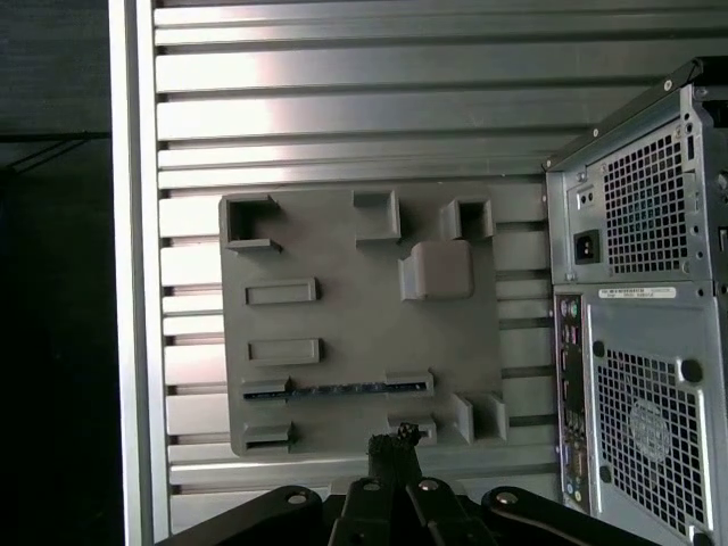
Is the distance from the camera to the grey fixture plate near <341, 331> smaller than the distance from the camera to the spot at pixel <510, 498>? Format: JSON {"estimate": false}
checking depth order, the spot at pixel <663, 406> or the spot at pixel <292, 251> nearer the camera? Format: JSON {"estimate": "spot at pixel <663, 406>"}
Estimate depth: the spot at pixel <585, 65>. Give it in meters. Format: JSON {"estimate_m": 0.375}
Tell me the distance from the camera to the spot at pixel <570, 106>. Give it in meters. Format: JSON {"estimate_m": 0.374}
